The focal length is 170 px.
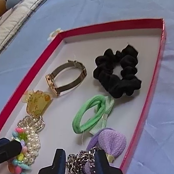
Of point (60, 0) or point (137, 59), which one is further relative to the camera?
point (60, 0)

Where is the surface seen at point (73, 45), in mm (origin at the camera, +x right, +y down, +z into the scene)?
(-25, -82, 319)

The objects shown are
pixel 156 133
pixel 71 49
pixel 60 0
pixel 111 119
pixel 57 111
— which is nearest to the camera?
pixel 156 133

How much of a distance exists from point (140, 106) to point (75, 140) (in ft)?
0.269

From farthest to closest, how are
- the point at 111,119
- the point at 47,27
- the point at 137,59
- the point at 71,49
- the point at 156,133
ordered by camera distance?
the point at 47,27 → the point at 71,49 → the point at 137,59 → the point at 111,119 → the point at 156,133

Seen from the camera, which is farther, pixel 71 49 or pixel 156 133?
pixel 71 49

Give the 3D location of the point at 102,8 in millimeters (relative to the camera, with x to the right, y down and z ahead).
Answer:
(38, -189, 366)

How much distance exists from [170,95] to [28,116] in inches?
7.64

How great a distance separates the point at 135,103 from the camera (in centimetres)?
17.5

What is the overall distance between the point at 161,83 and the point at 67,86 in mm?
126

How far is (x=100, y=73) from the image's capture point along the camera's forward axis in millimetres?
201

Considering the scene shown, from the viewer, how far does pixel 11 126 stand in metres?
0.254

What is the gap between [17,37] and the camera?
0.558 metres

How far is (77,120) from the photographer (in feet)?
0.509

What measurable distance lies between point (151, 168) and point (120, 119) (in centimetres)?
6.2

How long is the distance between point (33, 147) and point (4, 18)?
71.4 cm

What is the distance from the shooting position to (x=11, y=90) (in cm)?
33.3

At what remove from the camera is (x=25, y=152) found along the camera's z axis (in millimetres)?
182

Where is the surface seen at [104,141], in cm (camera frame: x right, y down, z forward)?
(1.5, 4.8, 14.1)

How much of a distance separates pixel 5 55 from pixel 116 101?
0.450 meters

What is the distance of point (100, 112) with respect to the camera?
0.563 feet

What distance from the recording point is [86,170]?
13.7 cm

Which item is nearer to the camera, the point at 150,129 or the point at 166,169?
the point at 166,169
